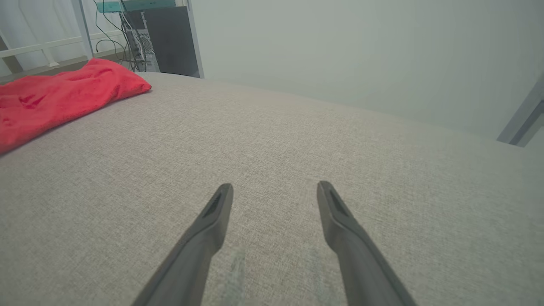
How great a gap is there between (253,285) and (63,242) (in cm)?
13.9

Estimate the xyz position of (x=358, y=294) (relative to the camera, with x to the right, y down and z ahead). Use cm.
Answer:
(2.6, 3.8, 6.2)

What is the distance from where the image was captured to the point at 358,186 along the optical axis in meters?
0.174

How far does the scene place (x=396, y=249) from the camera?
0.132 meters

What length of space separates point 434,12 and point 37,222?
0.705 meters

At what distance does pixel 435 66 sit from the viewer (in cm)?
47.5

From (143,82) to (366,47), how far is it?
20.27 inches

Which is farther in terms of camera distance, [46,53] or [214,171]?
[46,53]

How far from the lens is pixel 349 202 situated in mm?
161

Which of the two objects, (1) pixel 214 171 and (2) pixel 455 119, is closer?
(1) pixel 214 171

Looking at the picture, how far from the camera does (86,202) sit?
165 mm

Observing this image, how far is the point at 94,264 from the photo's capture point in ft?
0.425

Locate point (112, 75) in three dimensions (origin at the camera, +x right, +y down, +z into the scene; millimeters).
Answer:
(-254, -150, 328)

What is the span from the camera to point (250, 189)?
0.171 m

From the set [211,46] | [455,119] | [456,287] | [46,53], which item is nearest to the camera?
[456,287]

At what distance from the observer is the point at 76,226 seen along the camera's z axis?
0.491ft

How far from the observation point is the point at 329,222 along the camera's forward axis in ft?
0.277

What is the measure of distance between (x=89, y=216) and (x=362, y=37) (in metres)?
0.632

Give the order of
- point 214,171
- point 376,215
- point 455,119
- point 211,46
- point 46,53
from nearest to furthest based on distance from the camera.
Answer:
point 376,215
point 214,171
point 455,119
point 211,46
point 46,53

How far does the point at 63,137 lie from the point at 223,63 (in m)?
0.633

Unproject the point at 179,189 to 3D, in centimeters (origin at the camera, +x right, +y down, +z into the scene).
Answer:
(-7.6, 1.6, 17.2)

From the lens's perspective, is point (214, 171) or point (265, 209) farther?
point (214, 171)

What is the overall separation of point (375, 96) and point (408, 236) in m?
0.539
